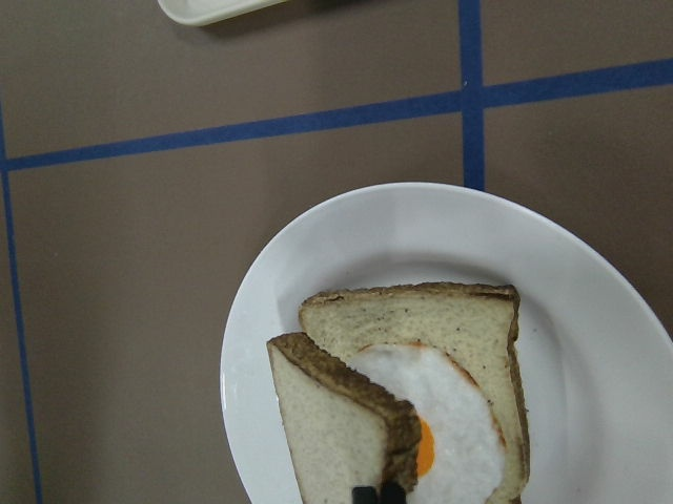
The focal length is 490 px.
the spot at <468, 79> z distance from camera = 0.229 metres
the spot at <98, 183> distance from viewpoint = 0.359 metres
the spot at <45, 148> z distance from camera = 0.385 metres
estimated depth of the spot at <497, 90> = 0.224 metres
